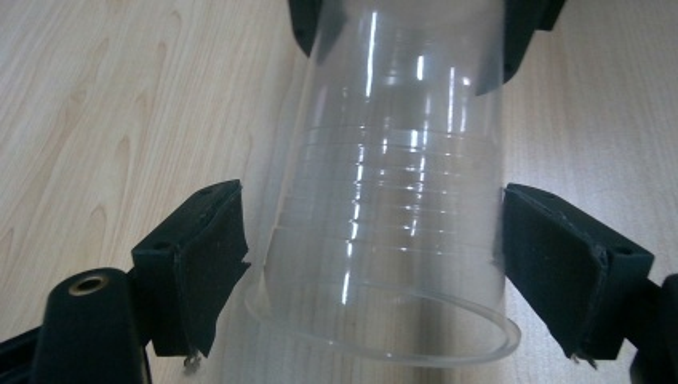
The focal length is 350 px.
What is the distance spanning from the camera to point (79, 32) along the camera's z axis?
0.970ft

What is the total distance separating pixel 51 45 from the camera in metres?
0.297

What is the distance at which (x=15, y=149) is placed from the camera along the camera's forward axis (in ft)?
0.835

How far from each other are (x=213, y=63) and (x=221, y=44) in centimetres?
1.8

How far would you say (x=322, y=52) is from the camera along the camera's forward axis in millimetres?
109

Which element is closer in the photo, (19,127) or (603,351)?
(603,351)

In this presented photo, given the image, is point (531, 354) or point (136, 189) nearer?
point (531, 354)

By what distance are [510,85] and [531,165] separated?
1.94 inches

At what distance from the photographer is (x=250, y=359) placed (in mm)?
160

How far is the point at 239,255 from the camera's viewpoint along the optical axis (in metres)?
0.093

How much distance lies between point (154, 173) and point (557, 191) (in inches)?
8.84

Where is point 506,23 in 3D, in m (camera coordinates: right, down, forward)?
(0.044, -0.044, 0.090)

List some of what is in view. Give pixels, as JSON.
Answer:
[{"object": "clear plastic cup", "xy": [392, 240]}]

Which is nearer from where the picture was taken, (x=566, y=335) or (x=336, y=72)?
(x=566, y=335)

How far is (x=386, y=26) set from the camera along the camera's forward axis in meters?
0.101

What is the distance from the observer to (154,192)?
210 mm

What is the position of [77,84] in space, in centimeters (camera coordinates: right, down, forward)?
(-20.4, -8.5, 26.8)

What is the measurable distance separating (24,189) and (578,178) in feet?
1.101
